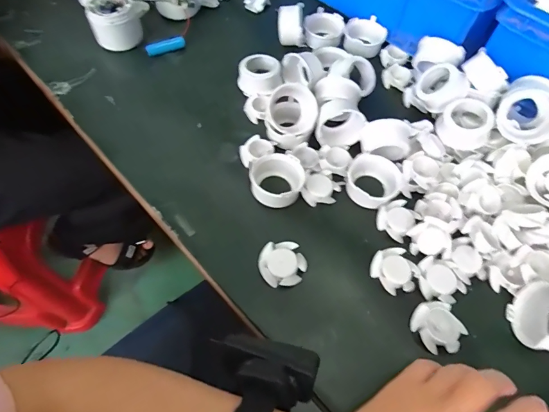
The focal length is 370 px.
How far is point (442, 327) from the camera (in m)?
0.304
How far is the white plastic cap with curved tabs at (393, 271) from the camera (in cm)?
33.6
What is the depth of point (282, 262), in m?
0.331
